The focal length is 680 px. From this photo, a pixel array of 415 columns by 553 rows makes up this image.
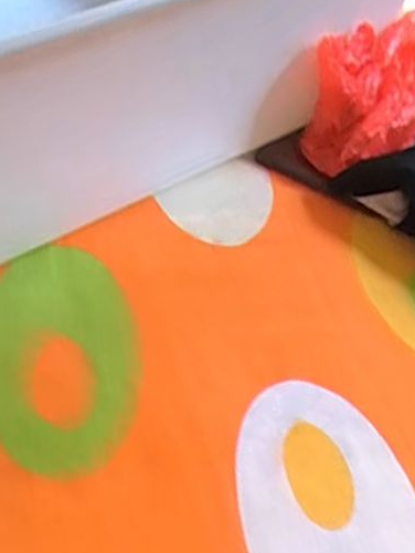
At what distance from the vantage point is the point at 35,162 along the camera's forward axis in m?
0.462

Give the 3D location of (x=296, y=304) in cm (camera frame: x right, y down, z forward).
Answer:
(6.5, 2.1, 50.3)

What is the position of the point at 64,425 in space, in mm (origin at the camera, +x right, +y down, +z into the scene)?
(-87, 91, 409)

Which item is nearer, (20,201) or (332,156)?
(20,201)

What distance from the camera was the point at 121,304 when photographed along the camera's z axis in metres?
0.462

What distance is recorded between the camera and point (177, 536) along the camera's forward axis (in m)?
0.373

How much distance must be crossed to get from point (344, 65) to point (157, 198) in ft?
0.610

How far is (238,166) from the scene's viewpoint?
592 mm

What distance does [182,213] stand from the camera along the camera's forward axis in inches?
21.96

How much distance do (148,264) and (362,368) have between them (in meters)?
0.167

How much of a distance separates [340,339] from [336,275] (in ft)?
0.191

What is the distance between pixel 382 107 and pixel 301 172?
0.273 feet

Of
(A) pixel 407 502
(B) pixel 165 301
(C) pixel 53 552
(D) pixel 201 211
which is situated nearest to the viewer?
(C) pixel 53 552

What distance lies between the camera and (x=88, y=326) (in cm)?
45.5

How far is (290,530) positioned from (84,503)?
0.394 feet

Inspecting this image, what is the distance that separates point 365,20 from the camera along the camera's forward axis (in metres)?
0.576

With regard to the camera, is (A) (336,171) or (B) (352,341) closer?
(B) (352,341)

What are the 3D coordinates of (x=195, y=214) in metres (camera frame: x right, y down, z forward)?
(-0.010, -0.050, 0.560)

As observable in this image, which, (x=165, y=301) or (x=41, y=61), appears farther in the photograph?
(x=165, y=301)

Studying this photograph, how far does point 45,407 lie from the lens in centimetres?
41.1

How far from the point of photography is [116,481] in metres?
0.390

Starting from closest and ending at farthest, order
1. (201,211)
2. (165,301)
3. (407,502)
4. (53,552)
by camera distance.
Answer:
(53,552)
(407,502)
(165,301)
(201,211)

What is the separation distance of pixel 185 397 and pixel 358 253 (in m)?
0.203
